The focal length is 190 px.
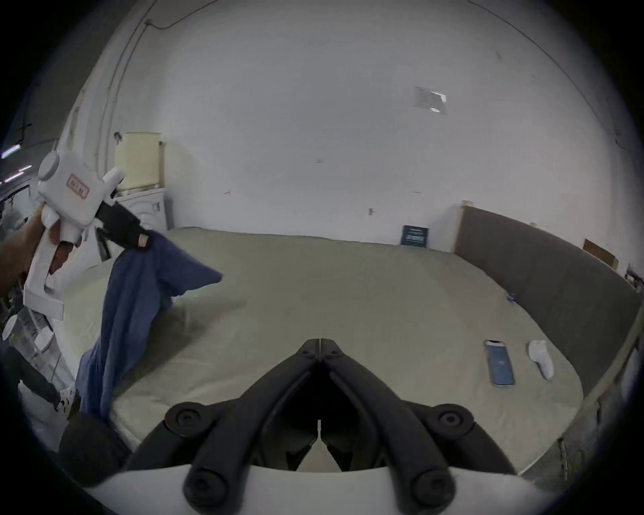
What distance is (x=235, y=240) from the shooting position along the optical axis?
1023mm

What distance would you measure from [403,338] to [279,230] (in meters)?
1.001

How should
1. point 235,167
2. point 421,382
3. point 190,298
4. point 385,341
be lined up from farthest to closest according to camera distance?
point 235,167 → point 190,298 → point 385,341 → point 421,382

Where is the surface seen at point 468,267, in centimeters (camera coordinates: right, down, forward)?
(68.8, 4.4, 72.5)

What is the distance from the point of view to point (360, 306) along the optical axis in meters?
0.513

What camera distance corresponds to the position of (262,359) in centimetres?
33.1

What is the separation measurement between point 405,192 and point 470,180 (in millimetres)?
505

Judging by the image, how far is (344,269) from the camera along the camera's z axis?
0.739 m

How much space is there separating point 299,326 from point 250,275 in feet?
1.018

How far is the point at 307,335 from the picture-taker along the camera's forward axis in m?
0.402

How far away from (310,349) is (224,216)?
133.8 cm

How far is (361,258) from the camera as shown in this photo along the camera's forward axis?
0.852 metres

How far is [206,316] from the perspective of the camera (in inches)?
16.47

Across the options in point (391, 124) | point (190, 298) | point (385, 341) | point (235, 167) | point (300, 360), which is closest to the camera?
point (300, 360)

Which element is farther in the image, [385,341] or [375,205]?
[375,205]

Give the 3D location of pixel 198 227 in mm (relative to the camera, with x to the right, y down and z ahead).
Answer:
(-956, -233, 1259)

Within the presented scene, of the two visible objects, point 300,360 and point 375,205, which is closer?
point 300,360

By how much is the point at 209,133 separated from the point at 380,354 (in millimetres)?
1542

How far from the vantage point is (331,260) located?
0.812 metres

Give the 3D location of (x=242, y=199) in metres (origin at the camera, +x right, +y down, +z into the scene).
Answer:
(-0.529, -0.385, 1.150)

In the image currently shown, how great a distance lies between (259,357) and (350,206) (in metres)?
0.972

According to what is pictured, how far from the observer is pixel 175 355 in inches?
11.34

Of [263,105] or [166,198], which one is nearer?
[263,105]
